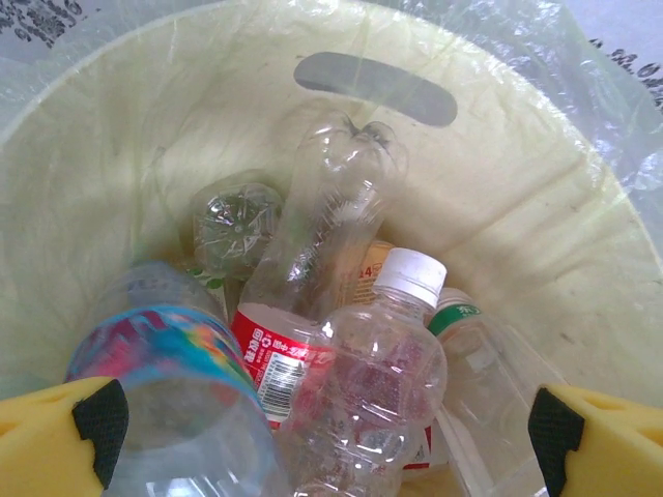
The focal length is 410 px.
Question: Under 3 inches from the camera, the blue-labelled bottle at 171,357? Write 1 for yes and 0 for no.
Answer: 0

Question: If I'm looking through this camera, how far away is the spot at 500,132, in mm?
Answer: 206

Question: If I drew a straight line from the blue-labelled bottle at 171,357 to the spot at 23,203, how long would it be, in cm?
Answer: 6.7

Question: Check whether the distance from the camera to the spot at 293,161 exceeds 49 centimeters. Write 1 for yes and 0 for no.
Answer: 0

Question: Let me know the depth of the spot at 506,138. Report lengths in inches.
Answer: 8.1

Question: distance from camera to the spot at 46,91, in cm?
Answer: 12.1

